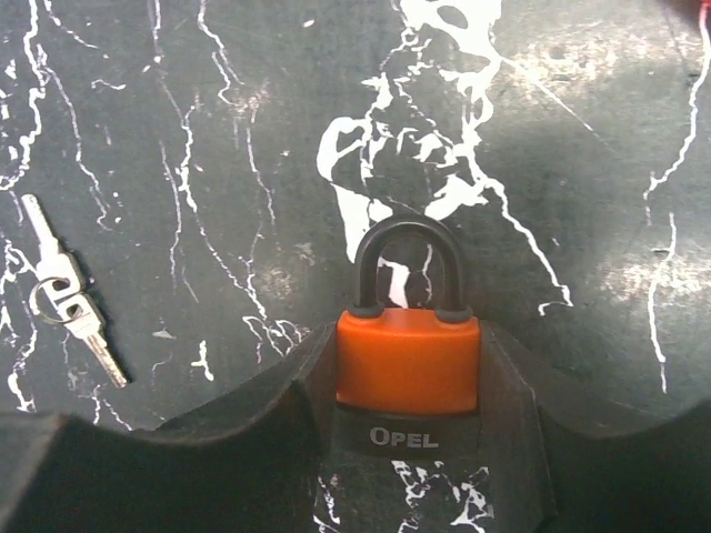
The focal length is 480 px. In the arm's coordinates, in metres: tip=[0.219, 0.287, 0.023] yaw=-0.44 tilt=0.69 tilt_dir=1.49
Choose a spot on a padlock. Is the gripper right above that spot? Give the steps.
Padlock: pixel (408, 349)
Spot straight below the gripper: (411, 333)
Offset right in the picture: about 0.005 m
Offset up in the picture: about 0.003 m
Picture right, in the arm's axes = (cos(yaw), sin(yaw)) = (cos(-0.44), sin(-0.44)) = (0.905, -0.426)
Picture up, in the arm's axes = (-sin(yaw), cos(yaw)) = (0.426, 0.905)
Move = offset right * picture right + offset up * picture up = 0.005 * (0.905, -0.426) + 0.003 * (0.426, 0.905) = (0.006, 0.001) m
New position = tip + move = (0.219, 0.287) + (0.006, 0.001) = (0.225, 0.288) m
Length of the move = sqrt(0.006^2 + 0.001^2) = 0.006 m
Lined up (within 0.02 m)? 0.006 < 0.02, so yes
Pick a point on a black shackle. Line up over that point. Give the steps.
Black shackle: pixel (401, 224)
Spot straight below the gripper: (411, 333)
Offset right in the picture: about -0.004 m
Offset up in the picture: about 0.034 m
Picture right, in the arm's axes = (cos(yaw), sin(yaw)) = (cos(-0.44), sin(-0.44)) = (0.905, -0.426)
Picture up, in the arm's axes = (-sin(yaw), cos(yaw)) = (0.426, 0.905)
Move = offset right * picture right + offset up * picture up = -0.004 * (0.905, -0.426) + 0.034 * (0.426, 0.905) = (0.011, 0.032) m
New position = tip + move = (0.219, 0.287) + (0.011, 0.032) = (0.230, 0.319) m
Length of the move = sqrt(0.011^2 + 0.032^2) = 0.034 m
Already lined up (within 0.02 m)? 0.034 >= 0.02, so no
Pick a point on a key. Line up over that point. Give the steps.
Key: pixel (78, 308)
Spot straight below the gripper: (411, 333)
Offset right in the picture: about -0.138 m
Offset up in the picture: about -0.004 m
Picture right, in the arm's axes = (cos(yaw), sin(yaw)) = (cos(-0.44), sin(-0.44)) = (0.905, -0.426)
Picture up, in the arm's axes = (-sin(yaw), cos(yaw)) = (0.426, 0.905)
Move = offset right * picture right + offset up * picture up = -0.138 * (0.905, -0.426) + (-0.004) * (0.426, 0.905) = (-0.127, 0.055) m
New position = tip + move = (0.219, 0.287) + (-0.127, 0.055) = (0.092, 0.342) m
Length of the move = sqrt((-0.127)^2 + 0.055^2) = 0.138 m
Already lined up (within 0.02 m)? 0.138 >= 0.02, so no
